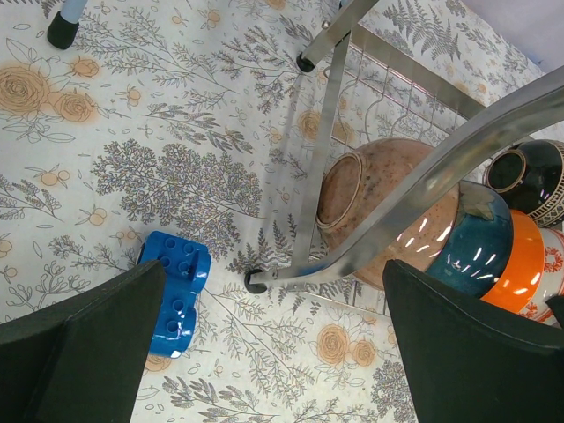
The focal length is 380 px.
1. Work out how far the surface at (351,202) is from the camera's viewpoint.
Options: 0.415 meters | 0.282 meters
0.282 meters
2. Next: depth of the surface at (164,100) minus depth of the surface at (521,129).
Options: 0.049 meters | 0.205 meters | 0.100 meters
0.205 meters
3. What depth would a depth sensor at the camera report for the surface at (52,399)?
Options: 0.075 meters | 0.040 meters
0.075 meters
4. Give the depth of the surface at (40,368) relative to the camera.
Options: 0.044 meters | 0.070 meters
0.070 meters
5. How far does the surface at (521,129) sit from the surface at (374,202)?
Options: 0.122 meters | 0.194 meters | 0.077 meters | 0.048 meters
0.122 meters
6. please estimate depth for the surface at (374,202)
Options: 0.138 meters | 0.269 meters
0.269 meters
